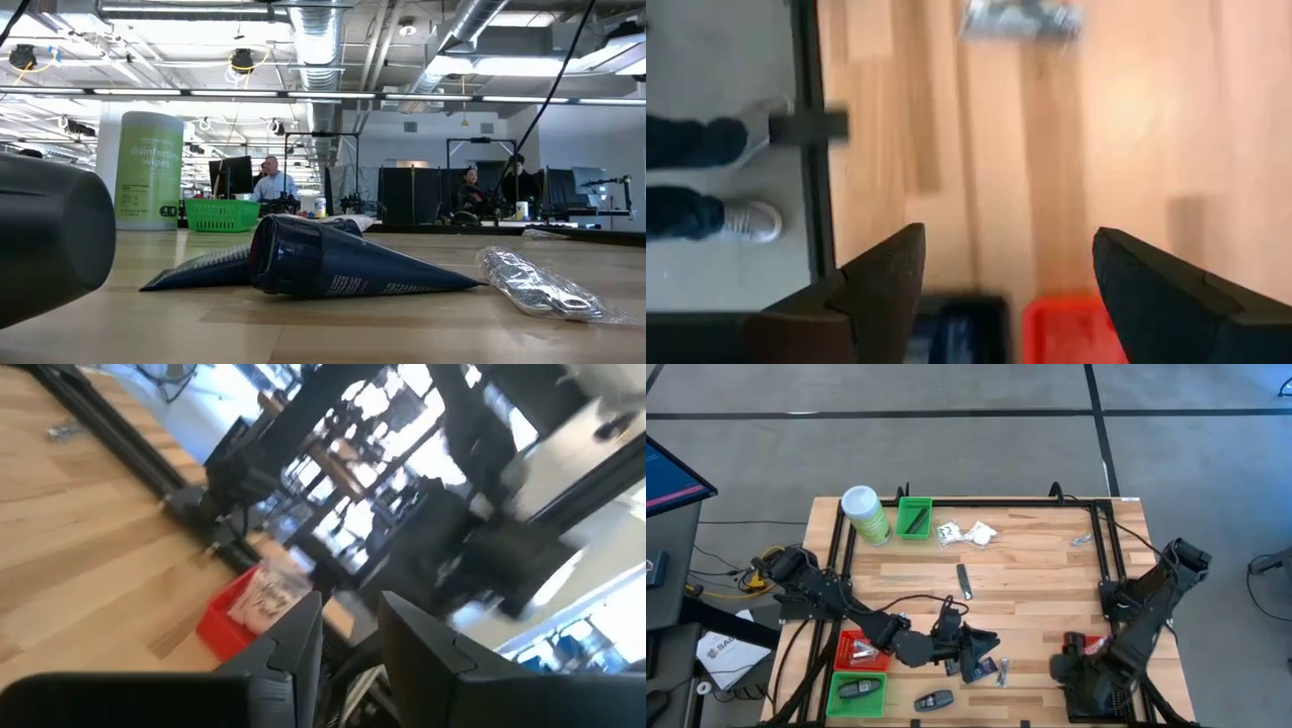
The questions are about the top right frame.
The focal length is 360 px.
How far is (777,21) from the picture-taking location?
113.6 centimetres

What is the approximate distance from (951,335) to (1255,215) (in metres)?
0.209

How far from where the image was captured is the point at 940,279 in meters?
0.254

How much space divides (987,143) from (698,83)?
1.290 meters

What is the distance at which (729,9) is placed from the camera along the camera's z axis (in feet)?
3.773

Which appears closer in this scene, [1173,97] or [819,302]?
[819,302]

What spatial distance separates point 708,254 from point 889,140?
120.7 cm

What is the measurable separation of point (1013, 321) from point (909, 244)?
0.601 ft

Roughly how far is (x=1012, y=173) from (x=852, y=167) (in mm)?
113

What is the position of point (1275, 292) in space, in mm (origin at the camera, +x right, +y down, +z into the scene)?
(199, 72, 231)

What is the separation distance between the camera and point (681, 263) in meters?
1.163

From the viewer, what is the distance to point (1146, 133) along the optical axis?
0.239 m

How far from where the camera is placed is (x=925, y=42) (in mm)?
254

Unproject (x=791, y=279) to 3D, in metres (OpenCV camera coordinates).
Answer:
(-0.550, 0.300, 1.130)

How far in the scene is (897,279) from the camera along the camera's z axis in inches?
3.17

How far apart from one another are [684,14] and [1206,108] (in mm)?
1496

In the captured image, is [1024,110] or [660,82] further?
[660,82]

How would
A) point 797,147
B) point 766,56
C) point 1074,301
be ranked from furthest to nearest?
1. point 766,56
2. point 797,147
3. point 1074,301

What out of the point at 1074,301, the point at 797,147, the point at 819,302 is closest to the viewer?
the point at 819,302

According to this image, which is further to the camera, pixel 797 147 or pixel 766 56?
pixel 766 56

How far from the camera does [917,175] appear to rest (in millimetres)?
255

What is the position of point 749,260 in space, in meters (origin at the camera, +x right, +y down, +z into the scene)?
(-0.684, 0.244, 1.140)

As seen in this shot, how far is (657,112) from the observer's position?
117.1 cm
